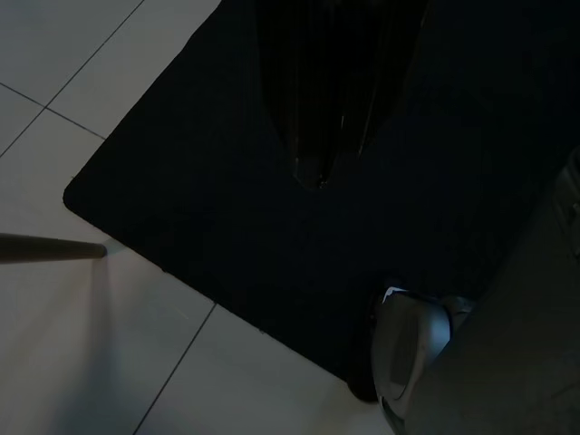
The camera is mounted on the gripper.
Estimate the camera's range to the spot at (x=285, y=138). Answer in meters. 0.082 m
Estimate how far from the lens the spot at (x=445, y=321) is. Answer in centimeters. 21.7 cm
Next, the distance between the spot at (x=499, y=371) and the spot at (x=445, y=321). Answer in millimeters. 106 mm
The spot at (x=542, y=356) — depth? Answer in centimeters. 9.7 cm
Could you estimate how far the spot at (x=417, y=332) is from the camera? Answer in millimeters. 227 mm
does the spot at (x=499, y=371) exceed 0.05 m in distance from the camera yes
